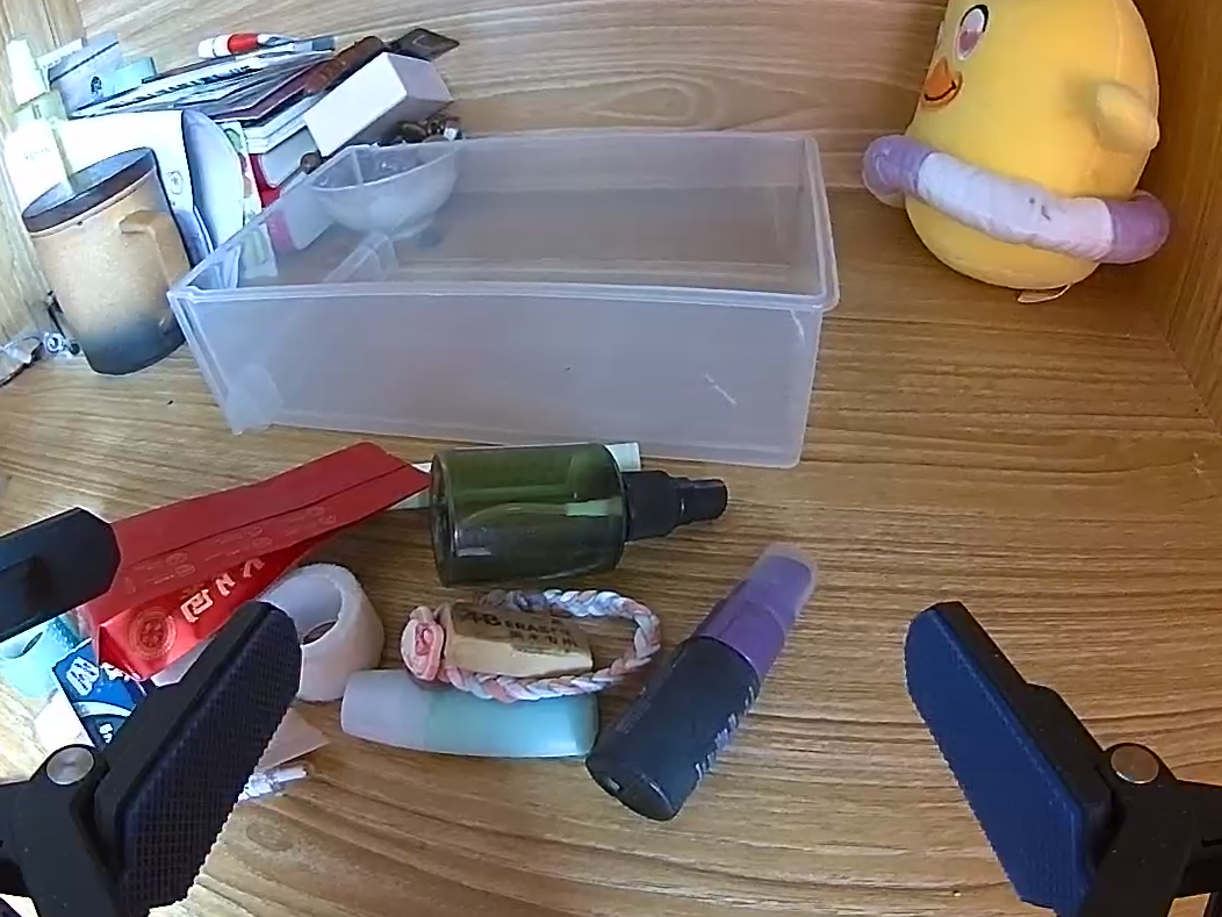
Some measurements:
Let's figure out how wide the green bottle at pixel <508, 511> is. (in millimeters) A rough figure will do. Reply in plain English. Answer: Probably around 38 millimeters.
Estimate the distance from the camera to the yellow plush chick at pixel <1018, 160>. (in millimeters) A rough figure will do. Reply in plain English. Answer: About 257 millimeters from the camera.
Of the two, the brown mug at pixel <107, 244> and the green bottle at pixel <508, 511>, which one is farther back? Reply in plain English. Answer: My answer is the brown mug.
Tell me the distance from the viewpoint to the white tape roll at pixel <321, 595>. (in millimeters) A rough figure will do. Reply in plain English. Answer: Maybe 205 millimeters.
